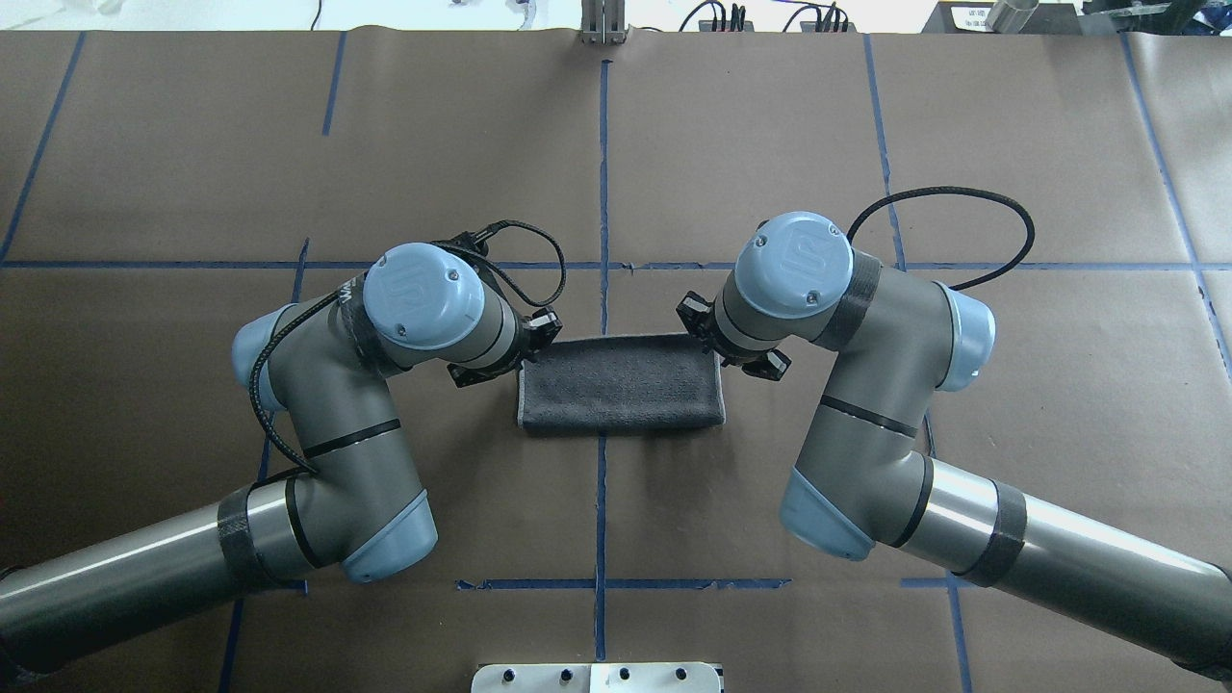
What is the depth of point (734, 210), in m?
0.930
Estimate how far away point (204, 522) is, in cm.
48.7
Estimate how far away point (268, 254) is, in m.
0.897
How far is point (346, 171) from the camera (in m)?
0.941
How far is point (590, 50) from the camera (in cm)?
102.1
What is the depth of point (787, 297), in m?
0.474
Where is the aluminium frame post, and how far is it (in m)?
(603, 22), 0.992 m
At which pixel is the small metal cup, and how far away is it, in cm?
(1006, 16), 107.6 cm
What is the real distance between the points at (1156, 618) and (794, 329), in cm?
31.3
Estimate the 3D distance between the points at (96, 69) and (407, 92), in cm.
46.7
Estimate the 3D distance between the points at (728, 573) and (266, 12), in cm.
121.2
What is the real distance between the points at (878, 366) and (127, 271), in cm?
93.5
